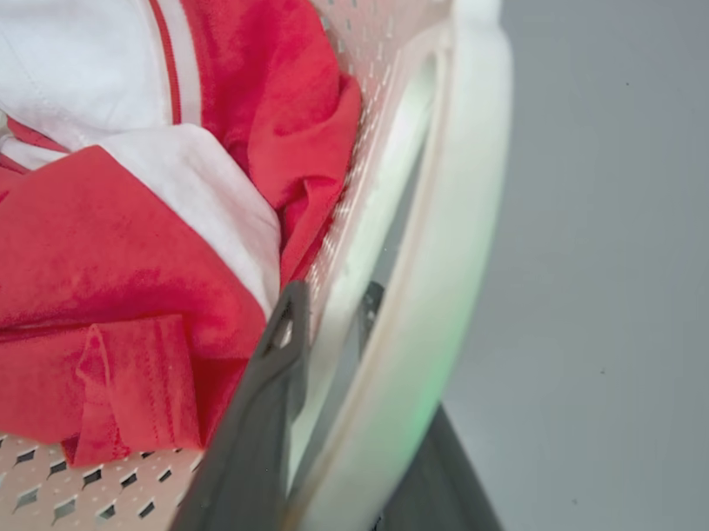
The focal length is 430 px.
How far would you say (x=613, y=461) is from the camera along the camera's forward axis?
1.023ft

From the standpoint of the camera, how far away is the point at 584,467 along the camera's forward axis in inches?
12.30

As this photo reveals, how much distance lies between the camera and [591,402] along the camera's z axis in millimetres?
308

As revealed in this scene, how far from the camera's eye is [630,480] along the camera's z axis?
1.021 ft

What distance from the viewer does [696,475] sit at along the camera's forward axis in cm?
30.5
